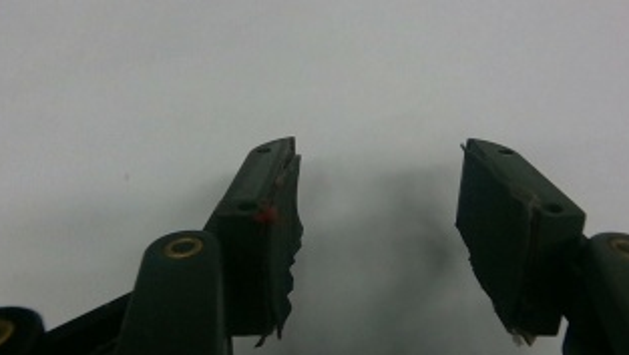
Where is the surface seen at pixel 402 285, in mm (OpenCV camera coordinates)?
(23, 28, 113)

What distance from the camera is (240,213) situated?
7.2 cm

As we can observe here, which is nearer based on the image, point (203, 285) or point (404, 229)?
point (203, 285)

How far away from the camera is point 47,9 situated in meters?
0.174

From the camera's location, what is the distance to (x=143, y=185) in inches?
5.21

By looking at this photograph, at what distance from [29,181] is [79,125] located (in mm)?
23

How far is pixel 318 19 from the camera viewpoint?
0.535 ft

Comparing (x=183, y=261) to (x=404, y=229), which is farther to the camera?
(x=404, y=229)

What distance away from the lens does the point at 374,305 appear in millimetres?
111

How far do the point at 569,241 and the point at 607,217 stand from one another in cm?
6.1

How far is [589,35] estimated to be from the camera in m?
0.151

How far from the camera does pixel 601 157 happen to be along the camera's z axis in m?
0.126

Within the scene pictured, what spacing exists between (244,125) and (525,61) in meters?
0.099

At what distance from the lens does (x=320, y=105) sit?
5.62 inches

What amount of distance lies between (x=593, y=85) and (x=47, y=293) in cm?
17.6

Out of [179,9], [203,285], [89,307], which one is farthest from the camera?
[179,9]

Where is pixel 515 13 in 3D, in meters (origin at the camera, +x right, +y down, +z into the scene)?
(0.076, -0.063, 0.159)

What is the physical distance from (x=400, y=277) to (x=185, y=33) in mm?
118

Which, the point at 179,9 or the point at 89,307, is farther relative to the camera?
the point at 179,9

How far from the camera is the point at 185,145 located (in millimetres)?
139

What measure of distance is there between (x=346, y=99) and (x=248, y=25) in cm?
5.2

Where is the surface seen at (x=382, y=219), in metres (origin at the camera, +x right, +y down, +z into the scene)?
(0.019, 0.012, 0.122)

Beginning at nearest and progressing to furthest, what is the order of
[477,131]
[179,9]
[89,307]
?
[89,307], [477,131], [179,9]
